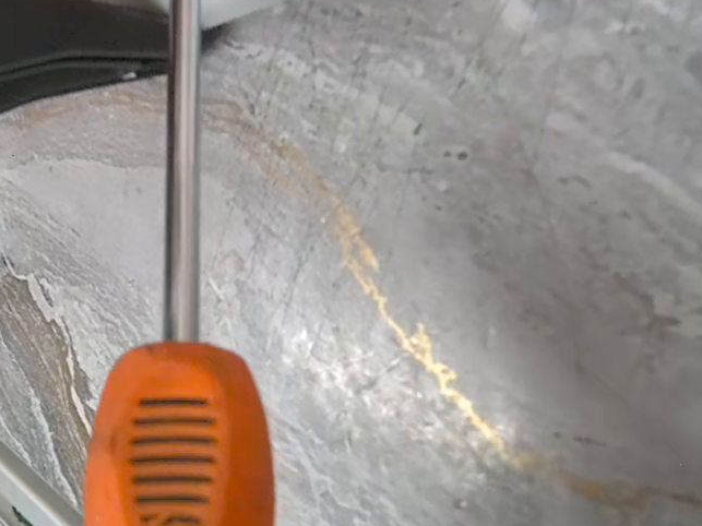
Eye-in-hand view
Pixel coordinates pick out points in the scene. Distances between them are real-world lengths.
What's the length of the vector from the point at <67, 0> to the point at <641, 354>? Tell me briefly.
Around 4.0 inches, point to point.

Find the distance between the point at <23, 19> and the camera. Tell me briefly.
Around 4.4 inches.

For my depth test, please say which of the point at <375, 359> and the point at <641, 354> is the farther object. Answer in a sentence.
That's the point at <375, 359>.

what is distance between the point at <23, 19> and the point at <375, 359>
Tell me briefly.
approx 3.2 inches

please estimate depth for the point at <67, 0>
Tell me briefly.
Depth: 4.7 inches.

How far do you reckon the point at <547, 226> is from the point at <1, 206>? Tell me briefly.
Best guess: 5.9 inches.

